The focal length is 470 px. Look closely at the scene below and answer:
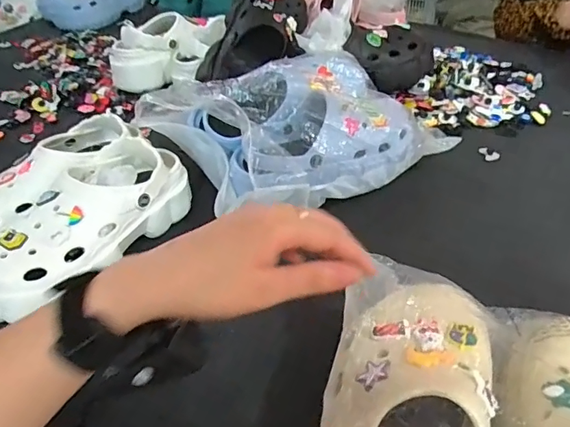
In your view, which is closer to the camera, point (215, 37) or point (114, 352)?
point (114, 352)

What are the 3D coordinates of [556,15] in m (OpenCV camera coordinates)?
(0.505, -0.367, 0.878)

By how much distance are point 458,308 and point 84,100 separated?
2.510 ft

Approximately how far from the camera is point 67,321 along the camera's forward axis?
266 mm

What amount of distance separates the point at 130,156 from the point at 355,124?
280 millimetres

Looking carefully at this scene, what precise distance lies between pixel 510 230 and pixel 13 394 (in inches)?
20.42

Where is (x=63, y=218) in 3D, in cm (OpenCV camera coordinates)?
(-23.2, 0.5, 49.7)

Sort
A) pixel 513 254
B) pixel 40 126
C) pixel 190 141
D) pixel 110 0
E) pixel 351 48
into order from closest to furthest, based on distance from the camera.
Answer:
pixel 513 254 < pixel 190 141 < pixel 351 48 < pixel 40 126 < pixel 110 0

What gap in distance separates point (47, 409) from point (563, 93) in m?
0.83

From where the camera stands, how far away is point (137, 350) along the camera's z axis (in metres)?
0.30

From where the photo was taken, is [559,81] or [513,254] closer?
[513,254]

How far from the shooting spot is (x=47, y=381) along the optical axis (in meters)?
0.27

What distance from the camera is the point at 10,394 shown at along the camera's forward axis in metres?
0.26

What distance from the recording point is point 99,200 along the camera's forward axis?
20.08 inches

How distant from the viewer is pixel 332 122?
0.57 meters

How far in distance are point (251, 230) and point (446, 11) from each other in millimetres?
2735

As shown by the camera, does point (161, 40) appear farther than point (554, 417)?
Yes

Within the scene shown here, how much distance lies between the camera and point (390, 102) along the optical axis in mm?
637

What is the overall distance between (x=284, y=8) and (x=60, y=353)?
0.70 m

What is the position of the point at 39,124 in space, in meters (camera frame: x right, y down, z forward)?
(-0.435, -0.158, 0.837)

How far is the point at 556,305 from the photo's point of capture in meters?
0.48

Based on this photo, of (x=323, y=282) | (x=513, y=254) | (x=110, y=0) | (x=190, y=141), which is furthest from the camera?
(x=110, y=0)

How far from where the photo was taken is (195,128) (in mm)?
633
